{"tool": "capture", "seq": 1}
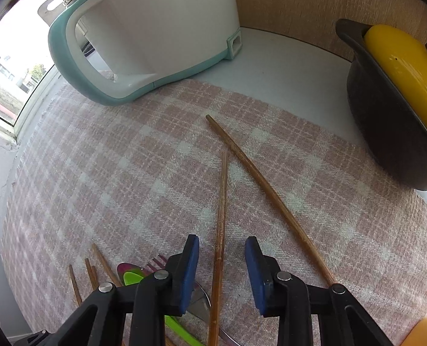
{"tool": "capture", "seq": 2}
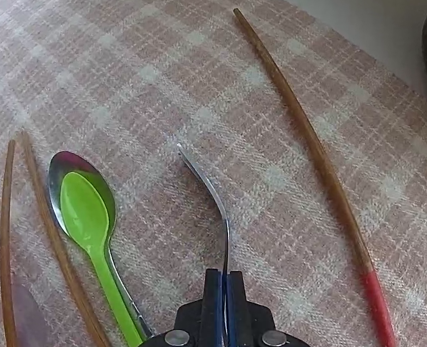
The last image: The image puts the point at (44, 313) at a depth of 13.4cm.
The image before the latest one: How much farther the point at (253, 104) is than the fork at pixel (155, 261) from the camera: 3.1cm.
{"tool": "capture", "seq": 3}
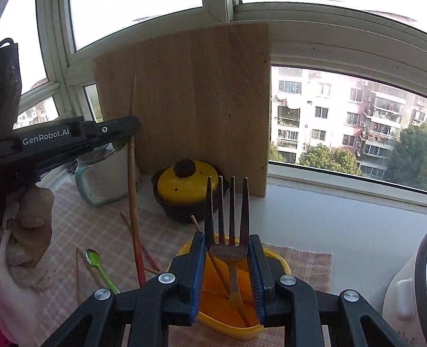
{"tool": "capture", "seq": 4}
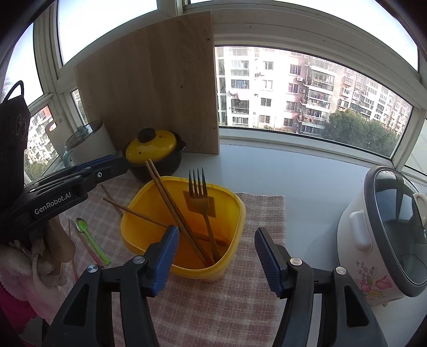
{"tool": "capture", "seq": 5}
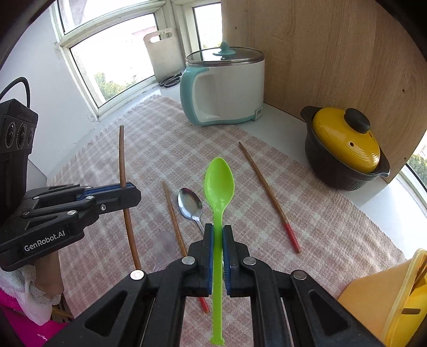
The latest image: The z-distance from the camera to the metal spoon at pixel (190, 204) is 25.1cm.
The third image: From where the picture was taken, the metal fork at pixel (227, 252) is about 11.4cm away.
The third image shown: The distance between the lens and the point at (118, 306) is 6.3cm.
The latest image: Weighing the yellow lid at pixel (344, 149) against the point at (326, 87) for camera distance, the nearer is the yellow lid at pixel (344, 149).
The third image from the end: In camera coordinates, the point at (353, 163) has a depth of 50.3cm.
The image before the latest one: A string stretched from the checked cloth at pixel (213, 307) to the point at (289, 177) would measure 35.5cm.
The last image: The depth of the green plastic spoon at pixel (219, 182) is 12.9cm.
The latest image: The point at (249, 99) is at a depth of 30.0cm.
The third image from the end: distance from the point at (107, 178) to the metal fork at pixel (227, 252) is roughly 52.8cm
